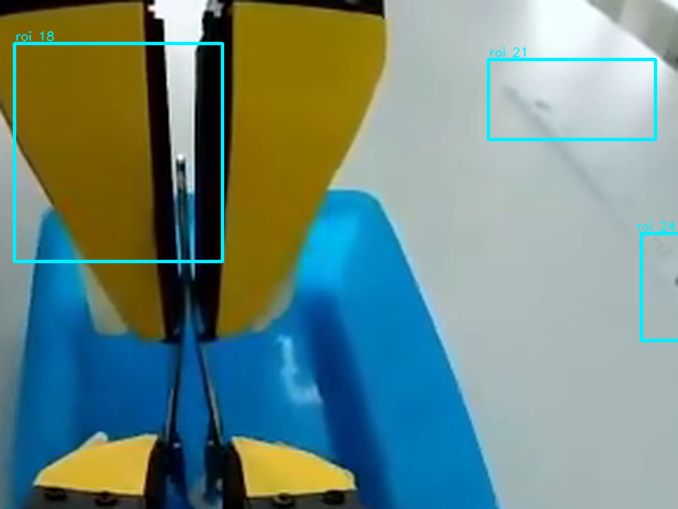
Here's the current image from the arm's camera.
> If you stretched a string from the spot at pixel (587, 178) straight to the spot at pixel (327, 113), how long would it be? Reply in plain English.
The Euclidean distance from the spot at pixel (587, 178) to the spot at pixel (327, 113) measures 34.9 cm.
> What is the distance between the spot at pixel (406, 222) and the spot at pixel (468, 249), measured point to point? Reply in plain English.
distance from the spot at pixel (406, 222) to the spot at pixel (468, 249) is roughly 3.7 cm
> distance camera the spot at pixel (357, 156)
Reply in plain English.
The spot at pixel (357, 156) is at a depth of 29.4 cm.
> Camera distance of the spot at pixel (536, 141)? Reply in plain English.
From where the picture was taken, the spot at pixel (536, 141) is about 36.4 cm away.
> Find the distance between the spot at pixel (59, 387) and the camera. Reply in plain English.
In this image, the depth of the spot at pixel (59, 387) is roughly 13.1 cm.
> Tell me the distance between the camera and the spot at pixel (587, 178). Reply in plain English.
The distance from the camera to the spot at pixel (587, 178) is 34.8 cm.
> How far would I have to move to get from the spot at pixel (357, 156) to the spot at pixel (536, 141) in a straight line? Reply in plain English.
The distance of the spot at pixel (357, 156) from the spot at pixel (536, 141) is about 16.5 cm.
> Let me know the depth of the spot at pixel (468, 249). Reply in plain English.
Seen from the camera, the spot at pixel (468, 249) lies at a depth of 26.1 cm.
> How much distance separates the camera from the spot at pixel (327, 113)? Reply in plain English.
The range from the camera to the spot at pixel (327, 113) is 6.1 cm.
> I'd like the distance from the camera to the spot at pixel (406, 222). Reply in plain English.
Measured from the camera, the spot at pixel (406, 222) is 26.4 cm away.
